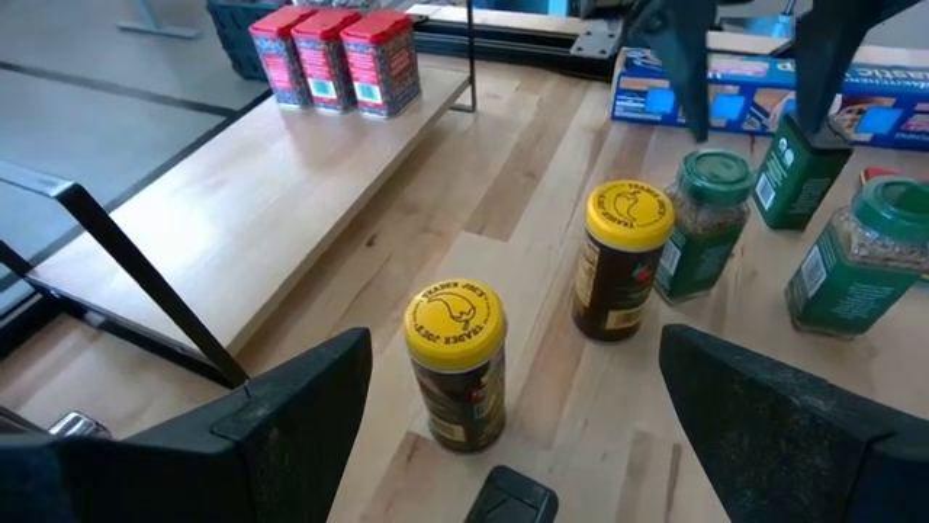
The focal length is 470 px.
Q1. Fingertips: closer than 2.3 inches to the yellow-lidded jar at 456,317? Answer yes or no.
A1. no

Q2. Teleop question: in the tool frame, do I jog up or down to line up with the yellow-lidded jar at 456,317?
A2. down

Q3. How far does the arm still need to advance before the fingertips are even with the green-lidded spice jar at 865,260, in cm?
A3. 16 centimeters

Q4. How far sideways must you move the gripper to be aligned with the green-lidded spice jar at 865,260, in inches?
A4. 9 inches to the right

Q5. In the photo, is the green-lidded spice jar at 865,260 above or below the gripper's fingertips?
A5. above

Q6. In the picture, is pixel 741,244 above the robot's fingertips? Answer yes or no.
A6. yes

